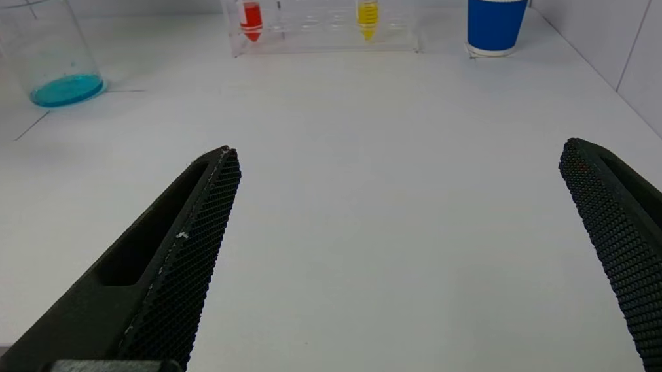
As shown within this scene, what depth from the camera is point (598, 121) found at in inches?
14.44

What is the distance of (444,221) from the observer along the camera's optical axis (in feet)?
0.947

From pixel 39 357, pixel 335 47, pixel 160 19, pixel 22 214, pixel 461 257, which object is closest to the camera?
pixel 39 357

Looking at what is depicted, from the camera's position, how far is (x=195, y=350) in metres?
0.233

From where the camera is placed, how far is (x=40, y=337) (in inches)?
2.82

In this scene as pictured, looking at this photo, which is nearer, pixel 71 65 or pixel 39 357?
pixel 39 357

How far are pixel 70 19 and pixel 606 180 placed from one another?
49.5 cm

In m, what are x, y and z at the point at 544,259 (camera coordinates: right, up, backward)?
(0.133, -0.046, -0.256)

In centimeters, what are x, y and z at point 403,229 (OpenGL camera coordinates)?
(4.9, -2.9, -28.6)

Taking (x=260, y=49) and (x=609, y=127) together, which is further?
(x=260, y=49)

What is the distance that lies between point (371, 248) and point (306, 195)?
2.84 inches

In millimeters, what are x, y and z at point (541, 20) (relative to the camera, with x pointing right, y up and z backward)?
(299, 235, -571)

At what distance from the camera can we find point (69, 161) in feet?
1.256

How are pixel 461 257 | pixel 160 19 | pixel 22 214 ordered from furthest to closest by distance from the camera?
pixel 160 19 > pixel 22 214 > pixel 461 257

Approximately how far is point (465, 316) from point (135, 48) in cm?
54.6

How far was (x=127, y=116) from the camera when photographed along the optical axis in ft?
1.438

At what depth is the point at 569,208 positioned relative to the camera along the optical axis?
286 mm

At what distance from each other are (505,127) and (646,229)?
1.018 feet

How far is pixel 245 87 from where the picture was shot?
1.535 ft

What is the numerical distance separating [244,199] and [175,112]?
0.167 meters

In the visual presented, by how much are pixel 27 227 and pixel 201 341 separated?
0.177m

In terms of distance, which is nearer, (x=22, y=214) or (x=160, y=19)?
(x=22, y=214)

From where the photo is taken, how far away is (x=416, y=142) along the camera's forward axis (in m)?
0.364
